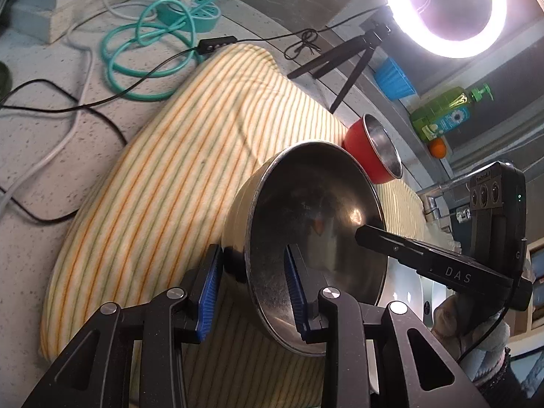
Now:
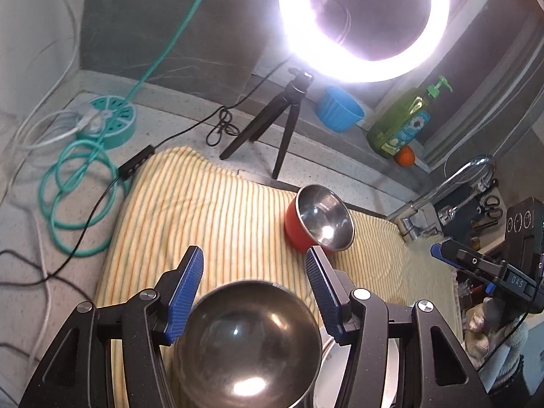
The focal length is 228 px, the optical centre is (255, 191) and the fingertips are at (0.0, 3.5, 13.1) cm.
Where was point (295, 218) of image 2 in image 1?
[361, 133]
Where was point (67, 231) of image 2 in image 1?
[124, 75]
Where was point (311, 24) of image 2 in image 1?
out of view
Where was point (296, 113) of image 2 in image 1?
[367, 60]
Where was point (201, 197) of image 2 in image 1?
[276, 88]
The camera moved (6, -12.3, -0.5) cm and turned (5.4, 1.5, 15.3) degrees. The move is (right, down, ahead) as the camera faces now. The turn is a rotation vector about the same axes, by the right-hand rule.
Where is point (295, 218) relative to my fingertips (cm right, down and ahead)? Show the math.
In image 1: (361, 133)
Lens distortion: too large to triangulate
Depth by eye ≈ 29.0 cm
Right of the camera = (x − centre x) × depth / focal length = (295 − 255) × 29.0 / 228 = 5.1 cm
Down from the camera = (y − centre y) × depth / focal length = (218 − 191) × 29.0 / 228 = 3.4 cm
From the fingertips = (right, down, depth) − fingertips = (5.1, 3.4, 29.0) − (0.0, 3.5, 13.1) = (5.1, -0.1, 15.9) cm
Between the fingers? no
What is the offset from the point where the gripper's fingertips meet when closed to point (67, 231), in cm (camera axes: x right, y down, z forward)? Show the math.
In image 1: (124, 75)
Lens distortion: too large to triangulate
Depth by eye ≈ 21.9 cm
Right of the camera ≈ -24.6 cm
Down from the camera ≈ 5.2 cm
From the fingertips = (right, down, depth) − fingertips = (-24.6, 5.2, 21.9) − (0.0, 3.5, 13.1) = (-24.6, 1.7, 8.8) cm
Between the fingers? no
